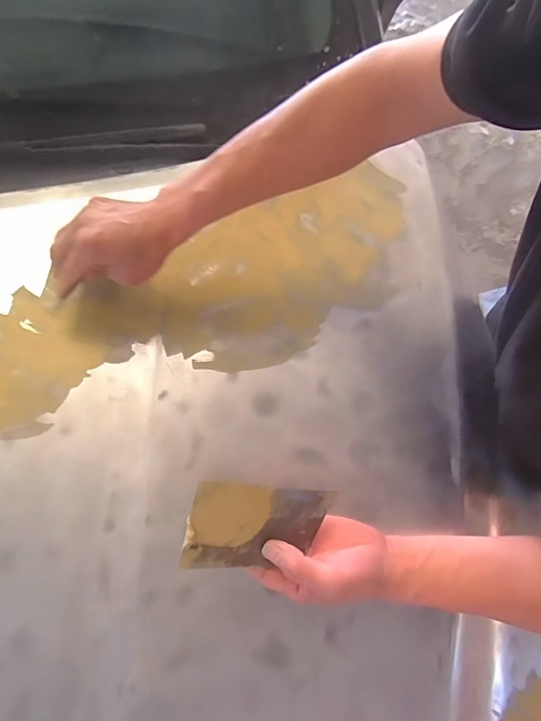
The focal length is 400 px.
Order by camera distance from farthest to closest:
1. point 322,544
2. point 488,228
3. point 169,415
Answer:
point 488,228 > point 169,415 > point 322,544

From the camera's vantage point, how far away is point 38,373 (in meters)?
0.459

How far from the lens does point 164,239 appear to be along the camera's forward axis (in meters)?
0.412

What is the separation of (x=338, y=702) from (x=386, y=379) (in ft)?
1.109

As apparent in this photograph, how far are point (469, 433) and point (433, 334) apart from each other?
0.129 meters

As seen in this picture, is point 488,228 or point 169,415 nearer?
point 169,415

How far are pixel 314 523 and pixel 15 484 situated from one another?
0.313 meters

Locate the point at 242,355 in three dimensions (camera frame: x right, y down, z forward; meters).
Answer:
(-0.034, -0.006, 0.486)

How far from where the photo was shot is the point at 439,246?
55.3 centimetres

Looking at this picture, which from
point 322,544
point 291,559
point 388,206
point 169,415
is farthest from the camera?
point 388,206

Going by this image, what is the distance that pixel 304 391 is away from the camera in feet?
1.576

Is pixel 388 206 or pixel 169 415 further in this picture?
pixel 388 206

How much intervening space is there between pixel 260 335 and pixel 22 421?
0.286 meters

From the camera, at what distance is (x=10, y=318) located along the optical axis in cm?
48.0

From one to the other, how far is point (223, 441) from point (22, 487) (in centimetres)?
21.3

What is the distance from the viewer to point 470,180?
1.896 m

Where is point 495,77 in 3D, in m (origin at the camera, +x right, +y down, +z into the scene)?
(0.153, -0.192, 0.269)

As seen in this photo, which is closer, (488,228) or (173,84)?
(173,84)

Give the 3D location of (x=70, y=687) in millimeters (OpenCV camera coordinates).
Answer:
(-180, 296, 357)

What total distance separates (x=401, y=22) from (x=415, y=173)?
2.276m

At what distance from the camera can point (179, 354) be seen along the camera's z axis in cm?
47.5

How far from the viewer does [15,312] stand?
0.483 metres

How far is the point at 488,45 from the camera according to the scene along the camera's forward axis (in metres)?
0.257
